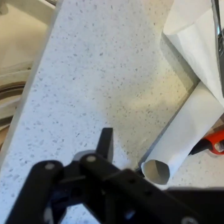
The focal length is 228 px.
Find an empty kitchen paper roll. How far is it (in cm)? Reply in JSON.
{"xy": [189, 124], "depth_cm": 29.0}
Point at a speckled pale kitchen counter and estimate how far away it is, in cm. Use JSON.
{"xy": [80, 68], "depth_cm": 24.2}
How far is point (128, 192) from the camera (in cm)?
8.4
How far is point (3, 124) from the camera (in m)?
0.32
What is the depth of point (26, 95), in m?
0.21
